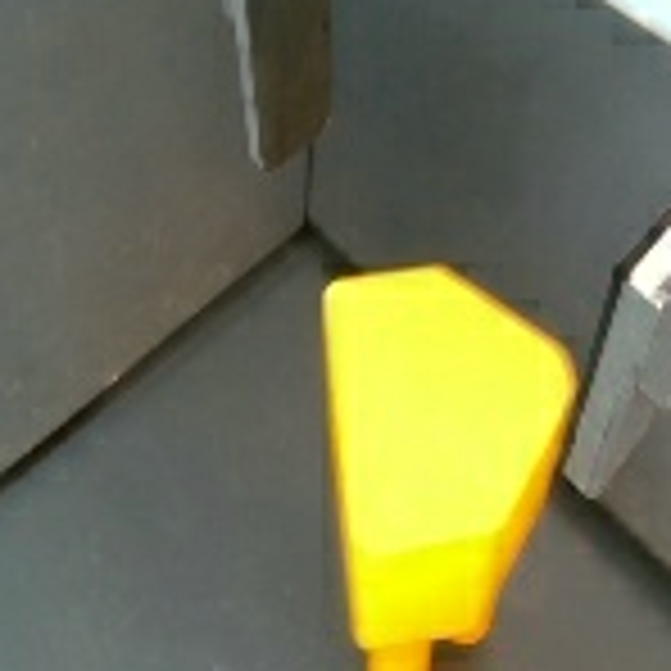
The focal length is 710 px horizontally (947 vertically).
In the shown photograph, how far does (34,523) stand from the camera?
274 mm

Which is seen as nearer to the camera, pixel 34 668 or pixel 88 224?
pixel 34 668

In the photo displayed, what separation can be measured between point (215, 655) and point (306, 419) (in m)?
0.082

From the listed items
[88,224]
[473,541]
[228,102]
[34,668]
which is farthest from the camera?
[228,102]

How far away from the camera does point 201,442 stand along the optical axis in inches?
11.44

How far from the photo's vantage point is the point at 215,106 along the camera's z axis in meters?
0.322

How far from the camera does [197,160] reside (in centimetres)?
31.7

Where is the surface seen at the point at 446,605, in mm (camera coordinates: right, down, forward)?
(27, 49, 167)

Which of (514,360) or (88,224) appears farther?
(88,224)

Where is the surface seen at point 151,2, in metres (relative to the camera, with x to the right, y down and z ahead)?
(-0.076, -0.104, 0.309)

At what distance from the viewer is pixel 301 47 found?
0.166 metres

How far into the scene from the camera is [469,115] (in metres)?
0.296

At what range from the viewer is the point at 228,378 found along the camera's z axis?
30.8 centimetres

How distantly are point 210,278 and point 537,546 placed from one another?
0.163 m

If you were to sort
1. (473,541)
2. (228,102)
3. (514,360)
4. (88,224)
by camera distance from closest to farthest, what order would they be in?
(473,541)
(514,360)
(88,224)
(228,102)

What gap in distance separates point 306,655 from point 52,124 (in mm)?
182

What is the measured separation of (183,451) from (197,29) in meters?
0.137

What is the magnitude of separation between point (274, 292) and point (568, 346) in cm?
13.5

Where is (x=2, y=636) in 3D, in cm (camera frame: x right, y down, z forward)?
(-11.7, 8.0, 25.0)

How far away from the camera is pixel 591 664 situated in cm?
23.7

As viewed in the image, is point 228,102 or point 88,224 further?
point 228,102

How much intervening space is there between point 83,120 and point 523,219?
178 mm

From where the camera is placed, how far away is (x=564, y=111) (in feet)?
0.895
